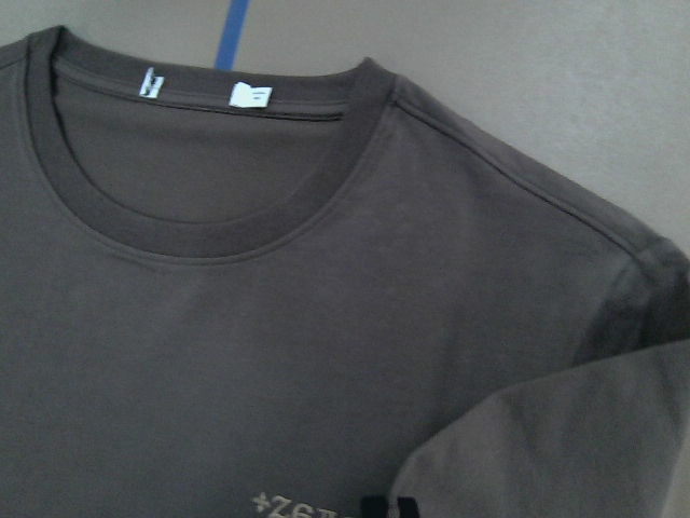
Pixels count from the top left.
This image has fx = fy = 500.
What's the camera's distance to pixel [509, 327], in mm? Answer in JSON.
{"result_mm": 221}
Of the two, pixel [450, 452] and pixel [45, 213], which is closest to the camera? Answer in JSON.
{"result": "pixel [450, 452]"}
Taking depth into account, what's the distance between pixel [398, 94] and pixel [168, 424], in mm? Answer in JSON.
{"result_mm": 191}
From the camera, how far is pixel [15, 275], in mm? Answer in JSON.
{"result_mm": 254}
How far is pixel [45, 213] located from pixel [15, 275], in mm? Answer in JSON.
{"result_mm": 35}
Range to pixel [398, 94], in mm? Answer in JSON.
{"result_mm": 244}
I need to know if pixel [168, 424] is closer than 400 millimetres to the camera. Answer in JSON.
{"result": true}
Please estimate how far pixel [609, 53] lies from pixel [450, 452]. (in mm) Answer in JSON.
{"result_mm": 197}
